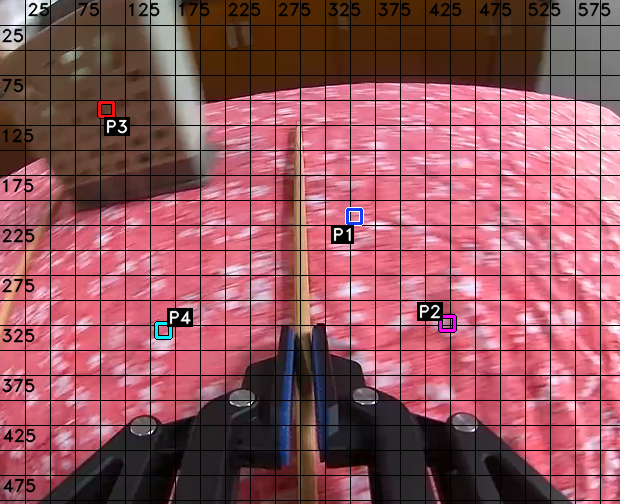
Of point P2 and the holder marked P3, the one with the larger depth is the holder marked P3.
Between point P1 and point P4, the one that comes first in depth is point P4.
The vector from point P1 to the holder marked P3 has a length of 16.3 centimetres.
